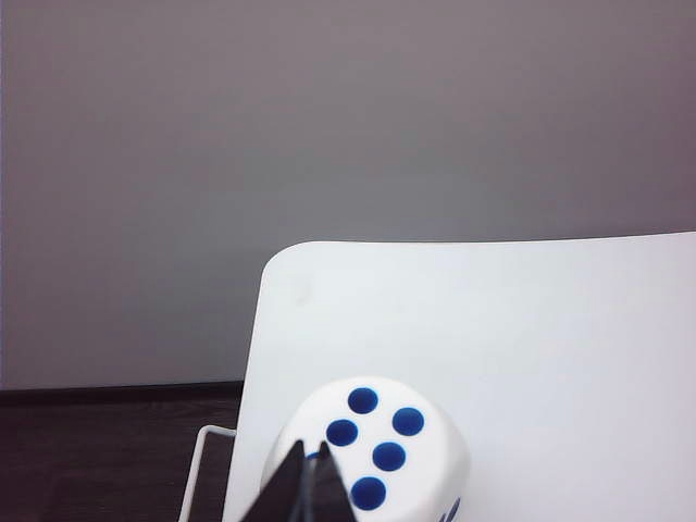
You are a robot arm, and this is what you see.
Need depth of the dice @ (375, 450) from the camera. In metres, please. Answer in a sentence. The dice @ (375, 450) sits about 0.222 m away.
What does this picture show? A white die with blue dots sits on a white tabletop in front of a plain grey wall, with a dark gripper tip at the bottom edge.
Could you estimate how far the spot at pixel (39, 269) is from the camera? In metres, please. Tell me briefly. About 0.932 m from the camera.
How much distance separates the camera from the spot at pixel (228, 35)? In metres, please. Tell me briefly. 0.678 m.
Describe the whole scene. A white table with a rounded corner stands in front of a plain greyish wall, and a rounded white die with blue dots rests on it near the bottom of the view. A dark pointed gripper part covers some of the die. At the lower left there is a dark floor and a thin white bar beside the table.
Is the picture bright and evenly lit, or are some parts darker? The white surface is bright, while the wall is duller and the floor is quite dark.
